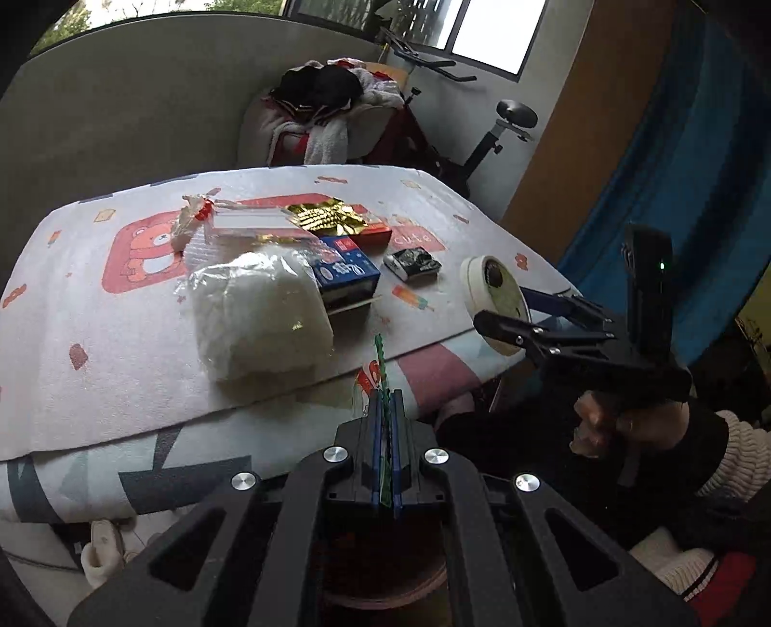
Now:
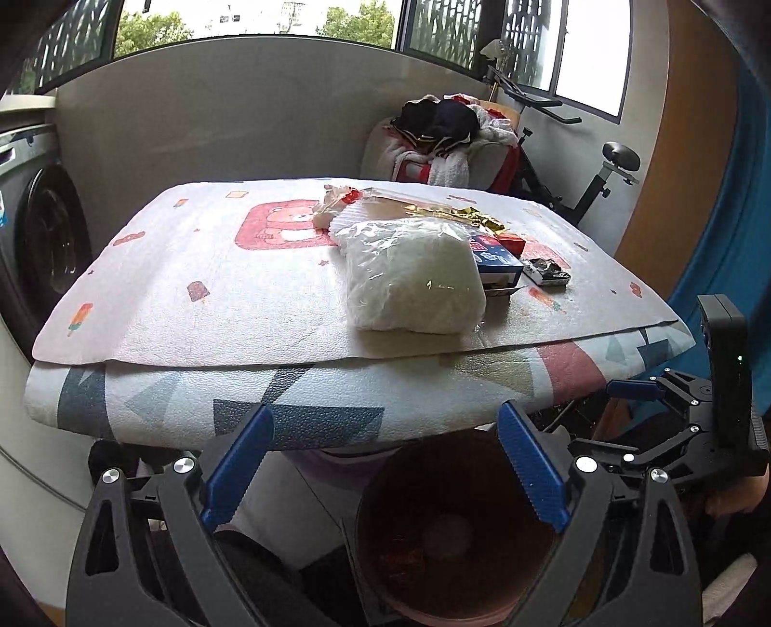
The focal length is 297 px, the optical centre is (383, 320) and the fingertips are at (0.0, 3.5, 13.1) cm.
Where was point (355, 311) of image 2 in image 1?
[207, 367]
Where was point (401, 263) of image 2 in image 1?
[237, 317]
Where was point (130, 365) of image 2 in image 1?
[47, 453]
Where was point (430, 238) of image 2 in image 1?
[263, 283]
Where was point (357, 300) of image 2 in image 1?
[206, 357]
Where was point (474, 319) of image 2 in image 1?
[322, 351]
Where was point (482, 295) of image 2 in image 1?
[326, 327]
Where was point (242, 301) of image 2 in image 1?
[115, 361]
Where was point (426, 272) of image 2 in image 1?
[263, 322]
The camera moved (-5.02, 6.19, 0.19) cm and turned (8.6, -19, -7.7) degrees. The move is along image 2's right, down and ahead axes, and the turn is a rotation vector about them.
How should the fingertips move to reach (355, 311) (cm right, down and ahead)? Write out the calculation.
Match in image 1: (207, 367)
Lens distortion: large, but it mostly cancels out here
Corrected for the turn = (207, 367) rotated by (-8.6, 19, 7.7) degrees = (312, 390)
Shift in y = 390 − 311 = 79 px
Pixels from centre = 390 − 320 = 70 px
Depth = (focal length × move down − pixels from centre × move ahead) / shift = (297 × 6.19 − 70 × 0.19) / 79 = (1838.43 − 13.3) / 79 = 1825.13 / 79 = 23.1 cm
Right of the camera = (x − centre x) × depth / focal length = (355 − 383) × 23.1 / 297 = -2.2 cm
Down from the camera = (y − centre y) × depth / focal length = (311 − 320) × 23.1 / 297 = -0.7 cm
Offset = (right, down, depth) − fingertips = (-2.2, -0.7, 23.1) − (0.0, 3.5, 13.1) = (-2.2, -4.2, 10.0) cm
Would closing now pinch that exact spot? no
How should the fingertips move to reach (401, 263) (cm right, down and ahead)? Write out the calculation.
Match in image 1: (237, 317)
Lens distortion: small
Corrected for the turn = (237, 317) rotated by (-8.6, 19, 7.7) degrees = (344, 349)
Shift in y = 349 − 263 = 86 px
Pixels from centre = 349 − 320 = 29 px
Depth = (focal length × move down − pixels from centre × move ahead) / shift = (297 × 6.19 − 29 × 0.19) / 86 = (1838.43 − 5.51) / 86 = 1832.92 / 86 = 21.3 cm
Right of the camera = (x − centre x) × depth / focal length = (401 − 383) × 21.3 / 297 = 1.3 cm
Down from the camera = (y − centre y) × depth / focal length = (263 − 320) × 21.3 / 297 = -4.1 cm
Offset = (right, down, depth) − fingertips = (1.3, -4.1, 21.3) − (0.0, 3.5, 13.1) = (1.3, -7.6, 8.2) cm
Would closing now pinch that exact spot? no
